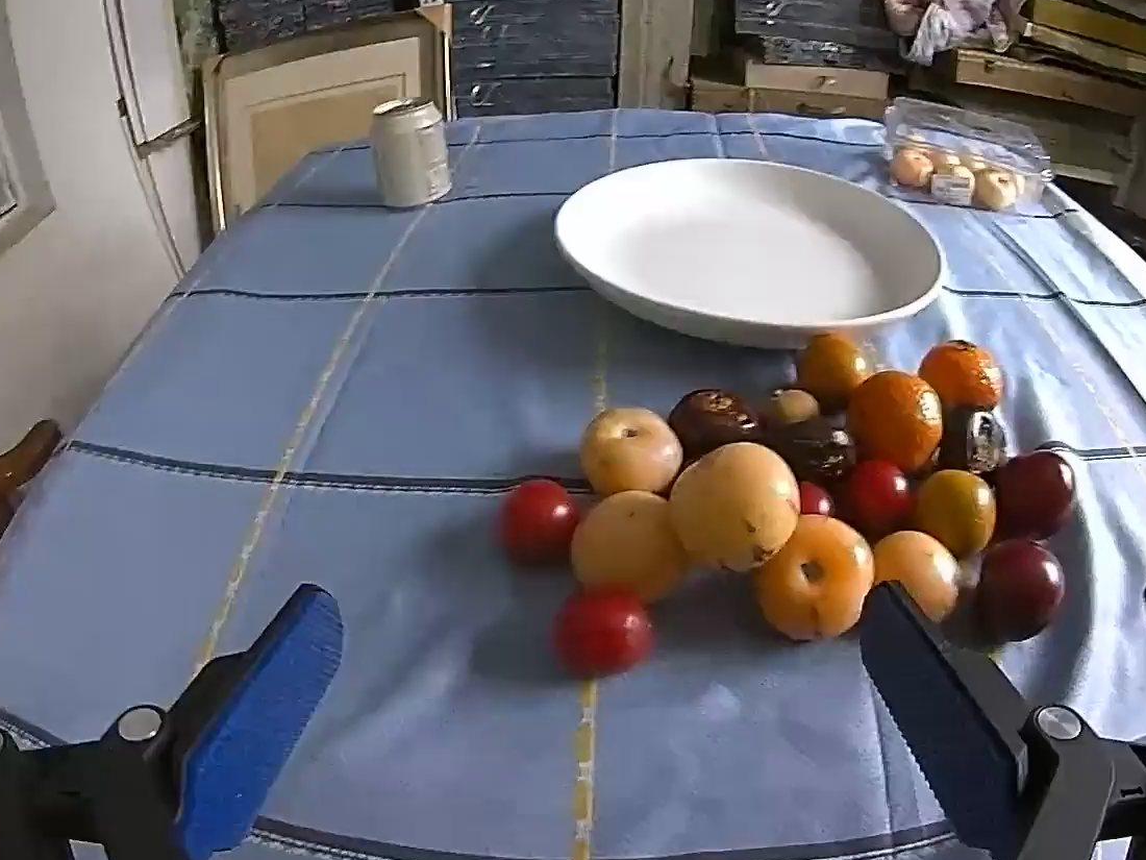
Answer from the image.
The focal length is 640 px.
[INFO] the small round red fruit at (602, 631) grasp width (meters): 0.033
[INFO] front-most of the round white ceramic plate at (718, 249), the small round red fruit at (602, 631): small round red fruit
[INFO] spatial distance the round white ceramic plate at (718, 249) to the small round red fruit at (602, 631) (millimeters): 307
